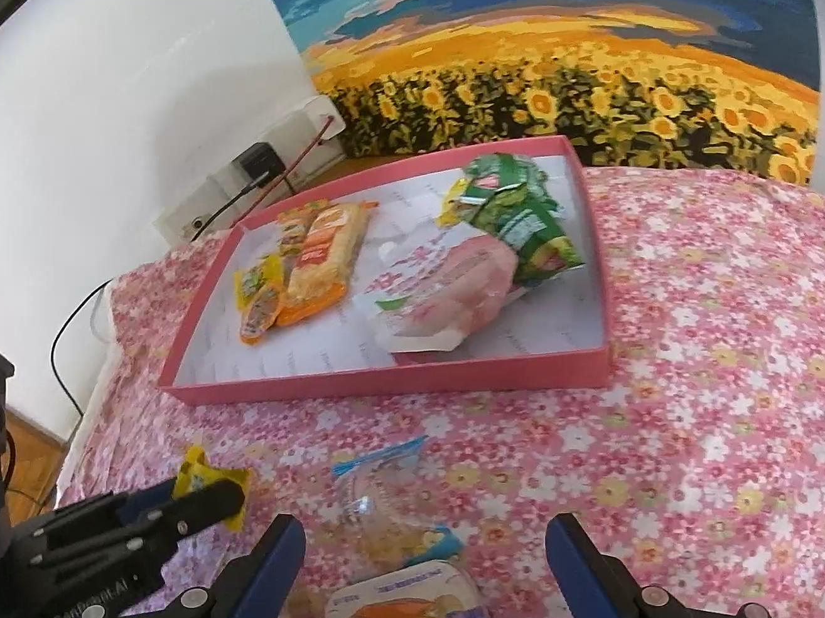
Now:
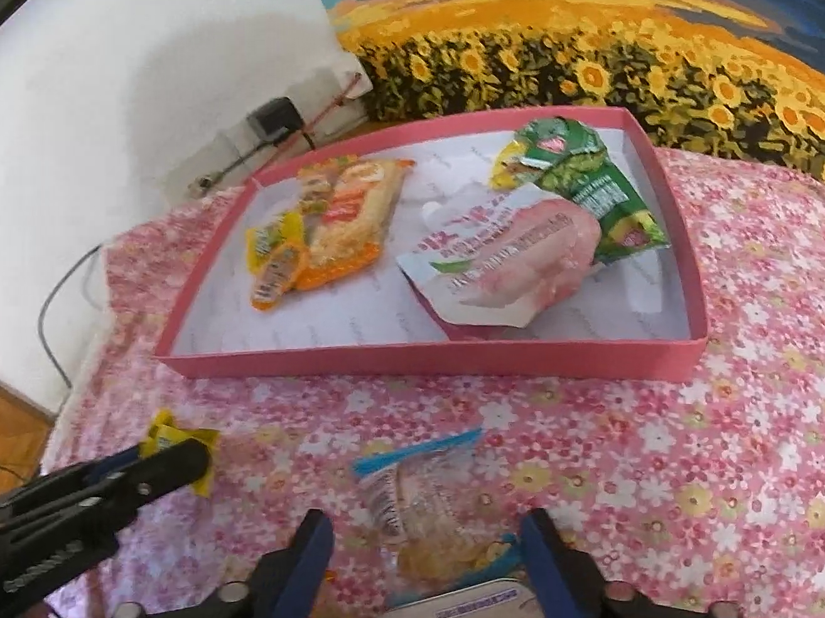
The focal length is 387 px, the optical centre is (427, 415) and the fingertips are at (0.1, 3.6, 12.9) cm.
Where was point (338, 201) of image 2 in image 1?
[310, 246]
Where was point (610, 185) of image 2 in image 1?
[529, 217]
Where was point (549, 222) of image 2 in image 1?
[471, 258]
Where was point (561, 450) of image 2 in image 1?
[490, 452]
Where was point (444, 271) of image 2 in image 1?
[385, 309]
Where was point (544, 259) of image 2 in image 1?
[465, 292]
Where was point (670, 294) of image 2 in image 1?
[595, 308]
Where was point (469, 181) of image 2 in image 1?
[425, 218]
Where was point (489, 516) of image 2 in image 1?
[428, 509]
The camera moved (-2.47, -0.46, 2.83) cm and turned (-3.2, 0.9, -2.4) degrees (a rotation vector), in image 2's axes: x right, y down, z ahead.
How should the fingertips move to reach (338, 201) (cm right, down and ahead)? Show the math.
Match in image 1: (310, 246)
Lens distortion: significant, but it mostly cancels in the depth
With the camera's turn undone = (310, 246) rotated by (3.2, -0.9, 2.4) degrees = (308, 214)
Disparity in x = 308 - 338 = -30 px
Pixels from centre = 308 - 427 = -119 px
Depth = (focal length * move right - pixels from centre * move ahead) / disparity = (387 * (-2.47) - (-119) * 2.83) / (-30) = (-955.89 - (-336.77)) / (-30) = -619.12 / (-30) = 20.6 cm
Right of the camera ~ -5.4 cm
Down from the camera ~ -13.1 cm
Offset = (right, down, depth) - fingertips = (-5.4, -13.1, 20.6) - (0.1, 3.6, 12.9) = (-5.5, -16.7, 7.7) cm
Would the fingertips close on that exact spot? no
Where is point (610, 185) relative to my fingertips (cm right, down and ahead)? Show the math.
Match in image 1: (529, 217)
Lens distortion: too large to triangulate
Estimated depth ~ 12.1 cm
Right of the camera ~ 7.3 cm
Down from the camera ~ -9.2 cm
Offset = (right, down, depth) - fingertips = (7.3, -9.2, 12.1) - (0.1, 3.6, 12.9) = (7.2, -12.8, -0.8) cm
Would the fingertips close on that exact spot? no
